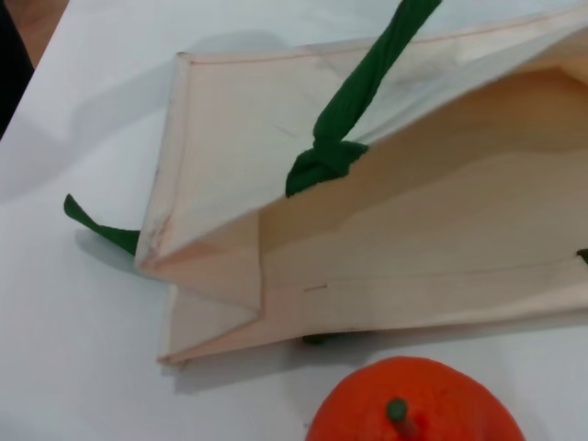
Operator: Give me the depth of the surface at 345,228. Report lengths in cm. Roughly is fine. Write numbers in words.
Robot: thirty-one centimetres
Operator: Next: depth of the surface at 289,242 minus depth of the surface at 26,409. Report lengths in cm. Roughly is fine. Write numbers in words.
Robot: five centimetres
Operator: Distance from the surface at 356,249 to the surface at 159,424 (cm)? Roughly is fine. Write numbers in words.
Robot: thirteen centimetres
